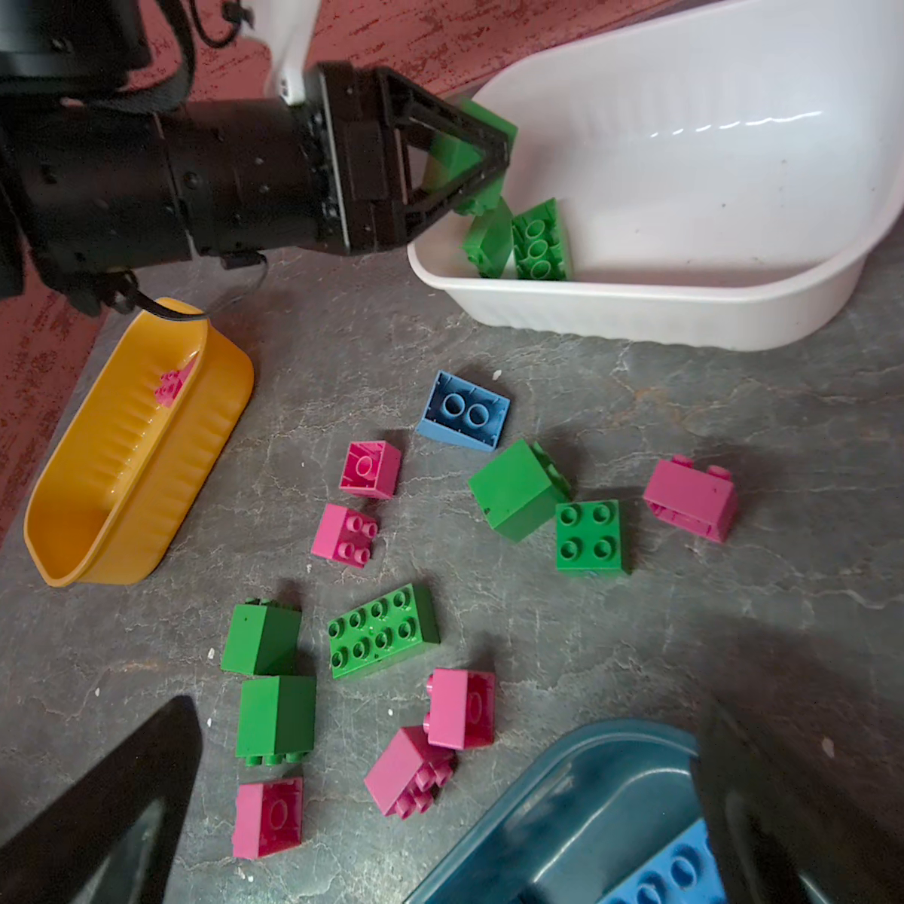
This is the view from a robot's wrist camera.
Input: Along the gripper's pointing direction, how far is the fingertip plane from the pink brick at [460, 691]? Roughly is fine.
Output: approximately 10 cm
Input: Along the gripper's pointing direction, how far is the fingertip plane from the small green square brick at [586, 522]? Roughly is fine.
Output: approximately 14 cm
Input: Whether the pink brick at [460, 691] is to the gripper's right.
Output: yes
Input: Should the end effector go left or right so it's aligned with the small green square brick at [586, 522]?
Output: right
